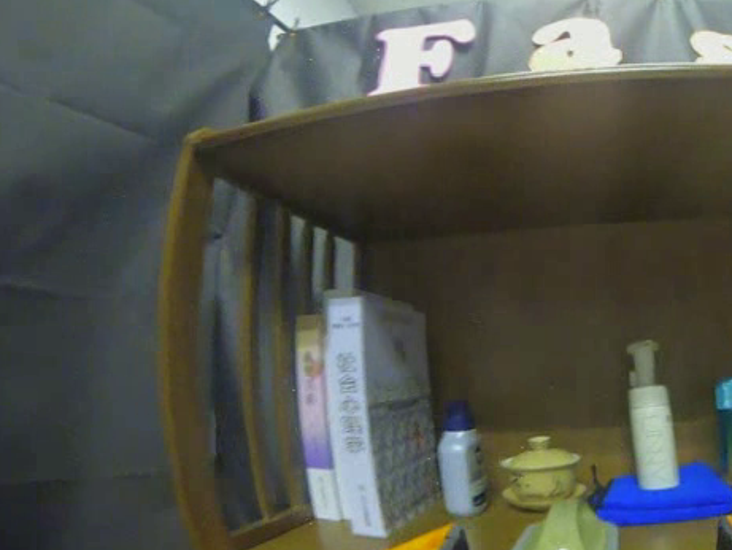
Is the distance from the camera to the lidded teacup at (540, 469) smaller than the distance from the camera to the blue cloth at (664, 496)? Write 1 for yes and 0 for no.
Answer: 0
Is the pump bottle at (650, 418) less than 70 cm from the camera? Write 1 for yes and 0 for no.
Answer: 1
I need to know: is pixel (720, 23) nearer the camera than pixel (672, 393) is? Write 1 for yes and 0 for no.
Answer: 0
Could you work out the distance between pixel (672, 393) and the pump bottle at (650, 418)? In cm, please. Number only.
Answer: 9
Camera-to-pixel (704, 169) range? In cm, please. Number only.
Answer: 39
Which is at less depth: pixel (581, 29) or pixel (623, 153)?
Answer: pixel (623, 153)
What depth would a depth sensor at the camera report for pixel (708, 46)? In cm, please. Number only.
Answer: 104
